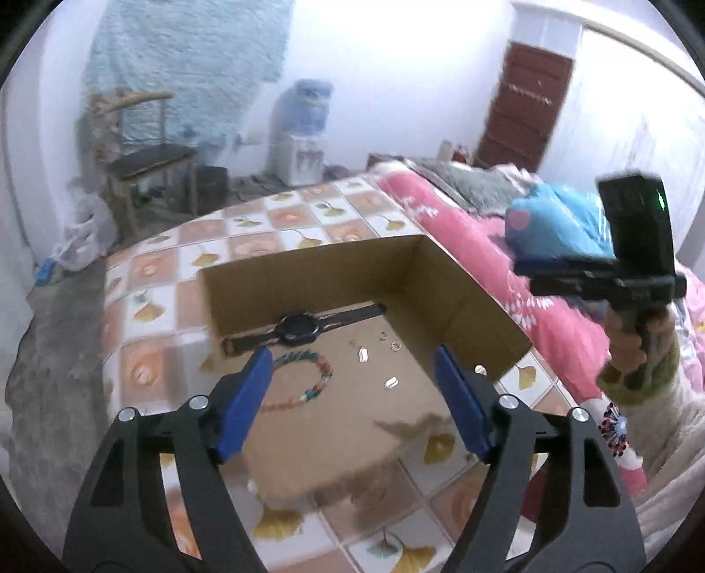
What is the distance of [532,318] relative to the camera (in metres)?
0.44

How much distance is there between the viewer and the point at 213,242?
0.45 metres

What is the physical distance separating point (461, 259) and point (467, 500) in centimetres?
47.3

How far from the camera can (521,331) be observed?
261 mm

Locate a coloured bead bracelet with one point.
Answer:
[309, 384]

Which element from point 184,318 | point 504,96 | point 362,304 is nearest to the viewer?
point 184,318

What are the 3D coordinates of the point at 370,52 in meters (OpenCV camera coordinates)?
(0.123, -1.687, 1.466)

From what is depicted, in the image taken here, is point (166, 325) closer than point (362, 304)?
Yes

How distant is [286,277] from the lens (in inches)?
11.96

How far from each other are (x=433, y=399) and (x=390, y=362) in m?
0.07

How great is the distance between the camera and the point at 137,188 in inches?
48.15

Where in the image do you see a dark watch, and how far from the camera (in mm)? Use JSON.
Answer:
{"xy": [300, 329], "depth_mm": 330}

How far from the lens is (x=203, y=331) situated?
31.0 cm

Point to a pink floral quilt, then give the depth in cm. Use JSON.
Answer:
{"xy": [485, 247], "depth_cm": 56.3}

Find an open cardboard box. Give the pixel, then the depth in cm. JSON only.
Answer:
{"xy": [463, 291], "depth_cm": 33.0}

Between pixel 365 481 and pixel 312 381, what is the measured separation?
12.9 centimetres

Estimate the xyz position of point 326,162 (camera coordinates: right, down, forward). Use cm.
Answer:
(-21.6, -93.7, 199.0)

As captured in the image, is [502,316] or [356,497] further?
[502,316]

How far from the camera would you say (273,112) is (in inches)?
59.43

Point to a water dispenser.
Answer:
(304,132)

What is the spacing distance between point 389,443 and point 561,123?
3112 millimetres

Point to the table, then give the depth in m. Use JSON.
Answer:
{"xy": [146, 309], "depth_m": 0.305}

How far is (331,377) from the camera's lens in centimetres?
30.3
